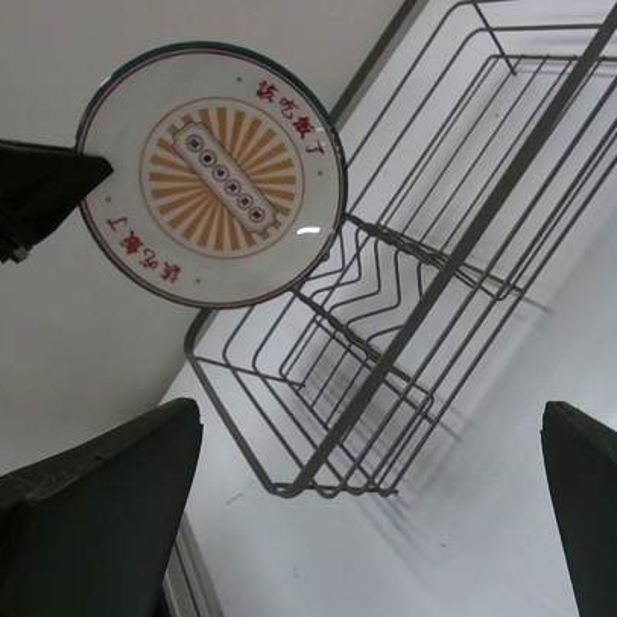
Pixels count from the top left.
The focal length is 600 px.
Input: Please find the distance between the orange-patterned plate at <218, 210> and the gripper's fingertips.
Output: 14.3in
